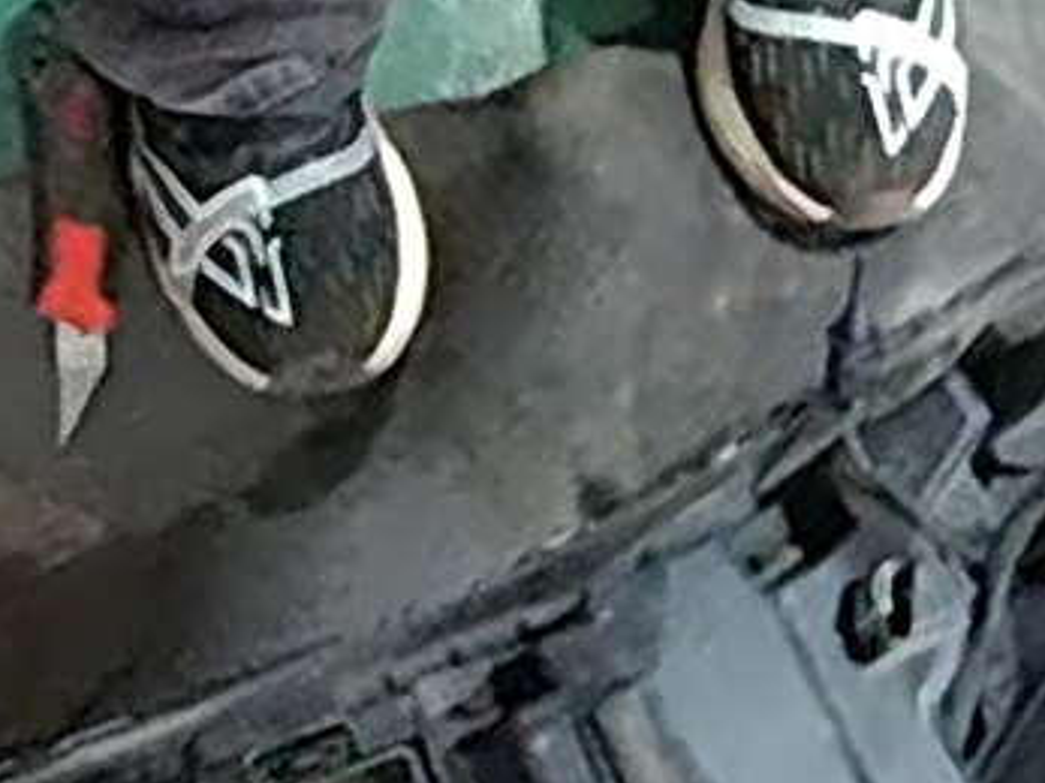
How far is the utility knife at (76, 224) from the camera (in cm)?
82.5
